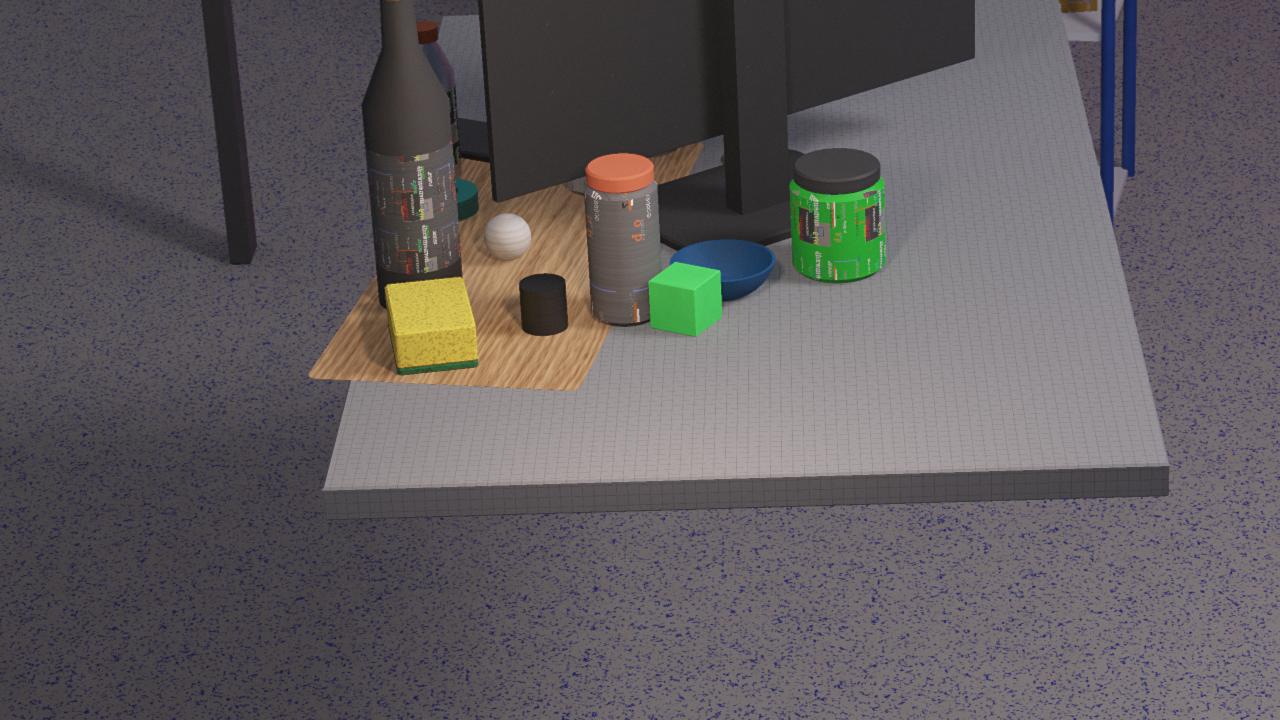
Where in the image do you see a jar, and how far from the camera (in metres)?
(622,237), 2.913 metres

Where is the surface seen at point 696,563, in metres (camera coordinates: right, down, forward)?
(0.069, 0.248, 4.140)

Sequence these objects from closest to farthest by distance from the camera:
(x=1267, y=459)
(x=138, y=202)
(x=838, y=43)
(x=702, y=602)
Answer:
1. (x=838, y=43)
2. (x=702, y=602)
3. (x=1267, y=459)
4. (x=138, y=202)

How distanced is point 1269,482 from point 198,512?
1352mm

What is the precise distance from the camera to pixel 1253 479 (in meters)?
4.266

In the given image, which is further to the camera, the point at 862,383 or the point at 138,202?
the point at 138,202

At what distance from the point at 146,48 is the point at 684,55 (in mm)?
3005

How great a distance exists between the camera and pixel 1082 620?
396.8 cm

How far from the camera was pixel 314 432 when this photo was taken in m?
4.520

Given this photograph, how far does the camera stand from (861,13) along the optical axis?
10.431 ft

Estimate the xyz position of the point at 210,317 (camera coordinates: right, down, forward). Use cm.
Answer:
(-61.6, -6.1, 487.6)

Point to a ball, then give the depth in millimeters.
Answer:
(507,236), 3072 millimeters

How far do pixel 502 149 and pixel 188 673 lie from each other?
1183 mm

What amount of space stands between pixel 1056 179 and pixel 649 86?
41.8 cm

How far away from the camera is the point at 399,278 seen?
298.8cm

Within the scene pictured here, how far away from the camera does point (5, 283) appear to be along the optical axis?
502.4 centimetres

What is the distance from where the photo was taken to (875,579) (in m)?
4.081

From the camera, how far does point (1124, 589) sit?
13.220ft
